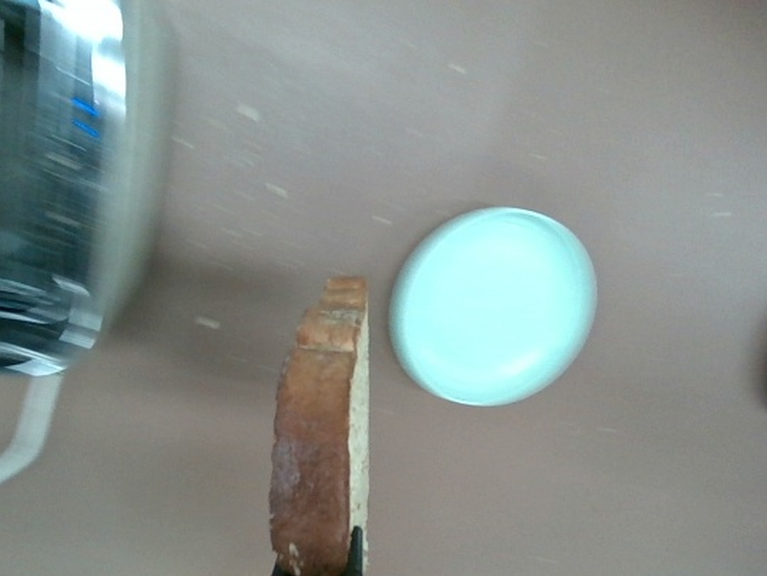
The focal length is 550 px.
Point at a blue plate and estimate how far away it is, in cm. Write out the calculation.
Position in the image: (492, 305)
Opposite edges: (391, 307), (595, 307)
Span in pixels = 595 - 391 = 204 px
Real span ~ 21.2 cm
Depth = focal length * real span / span in pixels = 550 * 21.2 / 204 = 57.2 cm
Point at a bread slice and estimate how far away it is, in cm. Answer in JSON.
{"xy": [318, 485], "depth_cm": 11.8}
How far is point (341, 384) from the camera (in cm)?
12.3
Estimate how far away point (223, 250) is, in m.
0.486
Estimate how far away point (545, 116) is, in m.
0.494
